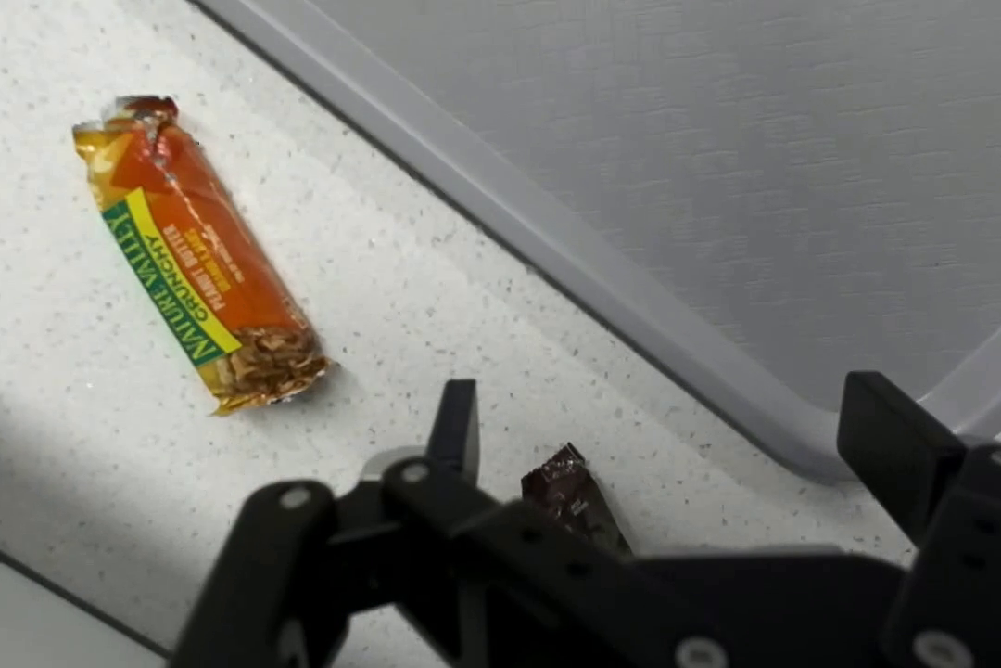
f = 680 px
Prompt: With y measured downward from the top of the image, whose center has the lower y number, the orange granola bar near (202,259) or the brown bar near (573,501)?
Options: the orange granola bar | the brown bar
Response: the orange granola bar

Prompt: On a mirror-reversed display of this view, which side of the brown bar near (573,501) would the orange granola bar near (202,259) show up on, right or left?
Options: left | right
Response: right

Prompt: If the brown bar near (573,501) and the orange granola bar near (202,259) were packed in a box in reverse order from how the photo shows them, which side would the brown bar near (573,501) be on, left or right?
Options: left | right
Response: left

